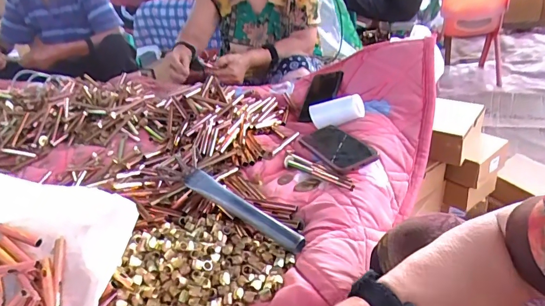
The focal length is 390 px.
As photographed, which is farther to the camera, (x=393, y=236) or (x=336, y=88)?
(x=336, y=88)

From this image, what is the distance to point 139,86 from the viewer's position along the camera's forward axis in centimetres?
108.9

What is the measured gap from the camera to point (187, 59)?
3.501 ft

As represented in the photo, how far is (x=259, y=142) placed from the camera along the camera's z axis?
74.3cm

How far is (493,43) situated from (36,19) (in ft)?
6.640

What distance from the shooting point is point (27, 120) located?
3.034 ft

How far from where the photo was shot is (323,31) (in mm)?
1700

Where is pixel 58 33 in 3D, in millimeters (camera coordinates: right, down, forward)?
(-844, -471, 1532)

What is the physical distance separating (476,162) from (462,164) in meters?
0.028

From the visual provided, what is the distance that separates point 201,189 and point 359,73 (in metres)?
0.468

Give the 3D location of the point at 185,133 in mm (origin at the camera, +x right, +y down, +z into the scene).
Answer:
(-173, -38, 776)

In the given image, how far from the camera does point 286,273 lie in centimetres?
45.6

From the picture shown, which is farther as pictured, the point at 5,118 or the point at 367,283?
the point at 5,118

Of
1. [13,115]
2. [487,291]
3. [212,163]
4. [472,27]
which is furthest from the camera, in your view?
[472,27]

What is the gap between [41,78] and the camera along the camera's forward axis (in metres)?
1.061

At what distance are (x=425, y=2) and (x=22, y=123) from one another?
228.1 cm

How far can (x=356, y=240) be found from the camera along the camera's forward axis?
1.651 ft

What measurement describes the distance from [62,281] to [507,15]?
2.082m

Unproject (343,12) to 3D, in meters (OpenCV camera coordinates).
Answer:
(0.328, -0.651, 1.796)

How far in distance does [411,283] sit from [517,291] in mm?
81

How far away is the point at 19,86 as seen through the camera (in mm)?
1059

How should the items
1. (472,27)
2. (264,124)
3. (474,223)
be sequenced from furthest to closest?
(472,27)
(264,124)
(474,223)

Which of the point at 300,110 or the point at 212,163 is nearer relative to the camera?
the point at 212,163
